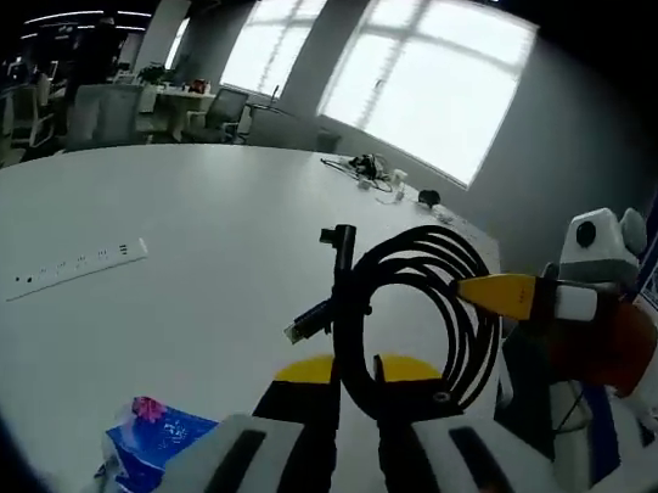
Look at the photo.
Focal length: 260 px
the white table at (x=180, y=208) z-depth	18.6 inches
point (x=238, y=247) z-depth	17.5 inches
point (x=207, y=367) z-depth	9.5 inches
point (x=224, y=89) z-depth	93.8 inches
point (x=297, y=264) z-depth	18.5 inches
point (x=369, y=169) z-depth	55.4 inches
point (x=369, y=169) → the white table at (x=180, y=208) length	44.8 inches
